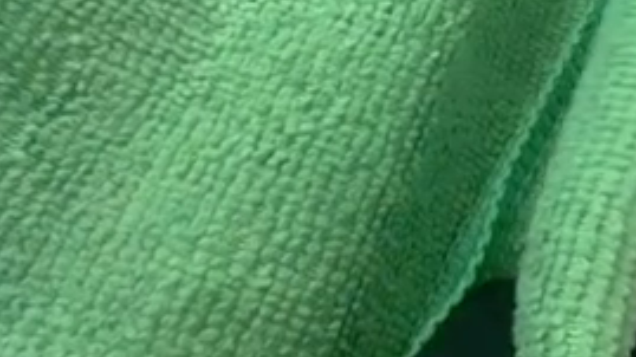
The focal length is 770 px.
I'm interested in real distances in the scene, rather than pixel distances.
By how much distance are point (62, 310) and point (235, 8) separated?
4.3 centimetres

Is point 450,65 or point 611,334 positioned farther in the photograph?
point 450,65

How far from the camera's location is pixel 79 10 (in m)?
0.10

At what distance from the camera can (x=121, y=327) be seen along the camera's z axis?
0.302 ft

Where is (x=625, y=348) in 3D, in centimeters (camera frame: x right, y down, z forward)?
(3.3, 1.8, 7.7)

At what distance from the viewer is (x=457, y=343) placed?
8.3 cm

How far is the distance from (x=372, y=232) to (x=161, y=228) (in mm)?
25

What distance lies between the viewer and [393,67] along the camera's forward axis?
0.347ft

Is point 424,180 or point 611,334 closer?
point 611,334

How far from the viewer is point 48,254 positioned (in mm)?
94

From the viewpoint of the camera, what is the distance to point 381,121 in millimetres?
104

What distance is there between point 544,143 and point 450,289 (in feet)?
0.09

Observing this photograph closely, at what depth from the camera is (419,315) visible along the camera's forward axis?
4.08 inches

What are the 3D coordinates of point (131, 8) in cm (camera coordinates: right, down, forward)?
(-2.2, -2.1, 10.2)

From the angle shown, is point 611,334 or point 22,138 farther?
point 22,138

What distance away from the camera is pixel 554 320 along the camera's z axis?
7.6 cm

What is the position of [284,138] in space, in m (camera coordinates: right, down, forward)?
(-0.004, -0.005, 0.101)

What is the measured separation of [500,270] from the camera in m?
0.10

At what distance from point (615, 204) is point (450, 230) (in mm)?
30

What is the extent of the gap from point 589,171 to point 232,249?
44 millimetres
